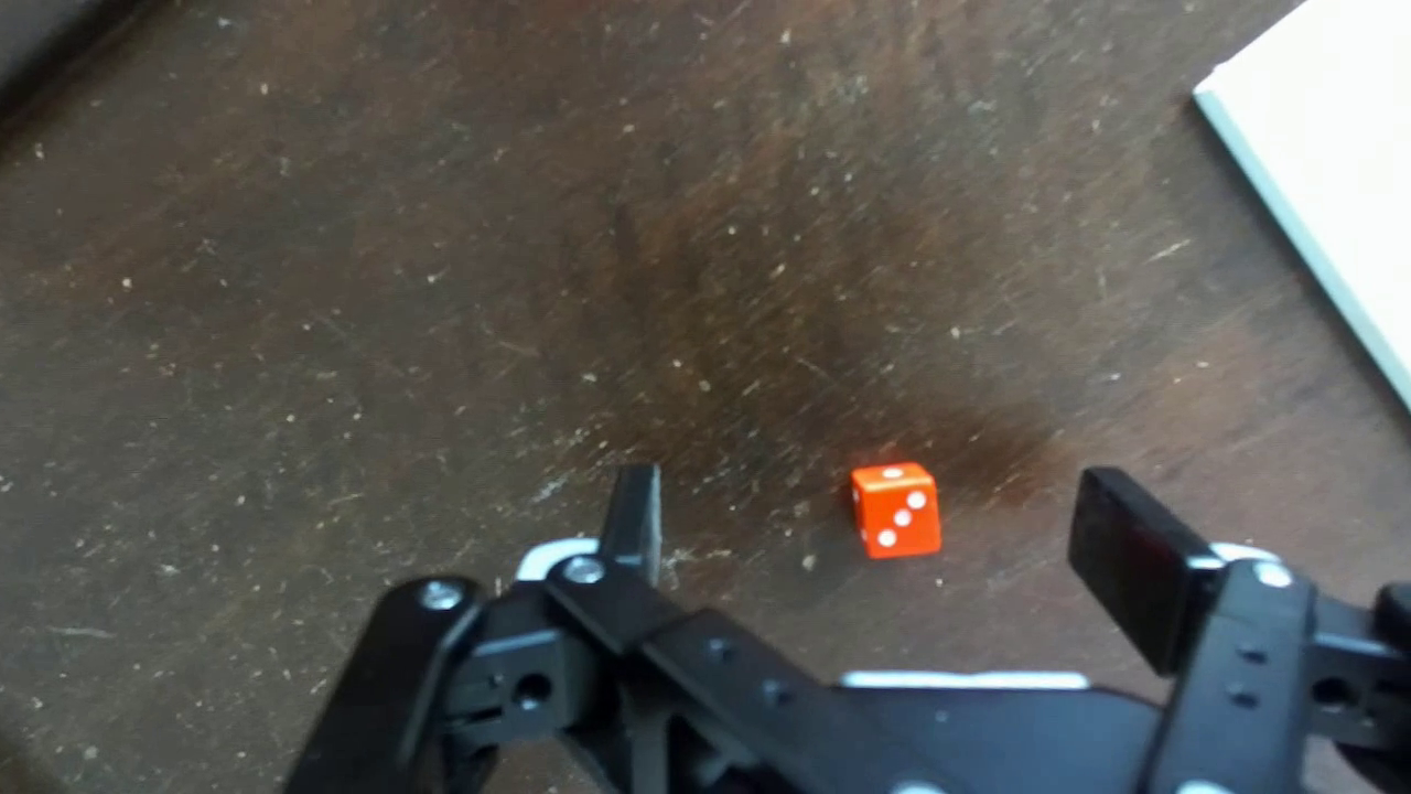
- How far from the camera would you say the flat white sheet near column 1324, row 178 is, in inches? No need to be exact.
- The camera is 7 inches from the flat white sheet near column 1324, row 178.
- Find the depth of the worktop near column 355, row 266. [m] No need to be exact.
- 0.17 meters.
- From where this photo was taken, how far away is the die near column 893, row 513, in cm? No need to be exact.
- Maybe 17 centimeters.
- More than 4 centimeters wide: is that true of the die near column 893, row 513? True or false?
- false
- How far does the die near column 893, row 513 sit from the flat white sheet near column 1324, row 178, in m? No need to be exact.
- It comes to 0.11 meters.
